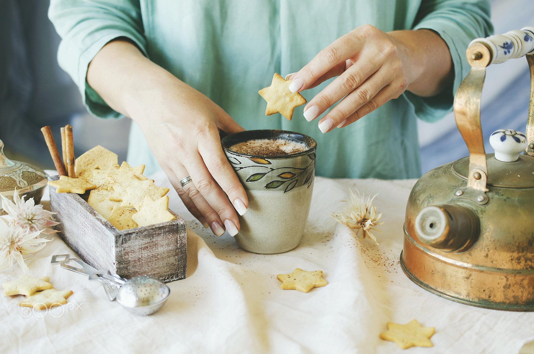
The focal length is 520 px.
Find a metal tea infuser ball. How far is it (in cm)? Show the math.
Pixel: (122, 288)
Endpoints: (52, 257), (164, 303)
Size in pixels = sqrt((164 - 52)^2 + (303 - 257)^2) = 121 px
Real size ≈ 9.3 cm
Distance from the camera = focal length * real size / size in pixels = 520 * 9.3 / 121 = 40.0 cm
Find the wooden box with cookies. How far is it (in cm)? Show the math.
Pixel: (117, 217)
Endpoints: (45, 134), (185, 277)
Size in pixels = sqrt((185 - 45)^2 + (277 - 134)^2) = 200 px
Real size ≈ 17.7 cm
Distance from the camera = focal length * real size / size in pixels = 520 * 17.7 / 200 = 46.0 cm
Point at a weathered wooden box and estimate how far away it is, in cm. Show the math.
Pixel: (120, 244)
Endpoints: (50, 209), (185, 264)
Size in pixels = sqrt((185 - 50)^2 + (264 - 209)^2) = 146 px
Real size ≈ 12.4 cm
Distance from the camera = focal length * real size / size in pixels = 520 * 12.4 / 146 = 44.2 cm
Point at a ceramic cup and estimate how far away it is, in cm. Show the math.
Pixel: (273, 192)
Endpoints: (273, 253), (274, 130)
Size in pixels = sqrt((274 - 273)^2 + (253 - 130)^2) = 123 px
Real size ≈ 11.5 cm
Distance from the camera = focal length * real size / size in pixels = 520 * 11.5 / 123 = 48.6 cm
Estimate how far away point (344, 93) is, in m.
0.49
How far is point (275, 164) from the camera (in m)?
0.46
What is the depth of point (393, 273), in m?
0.47
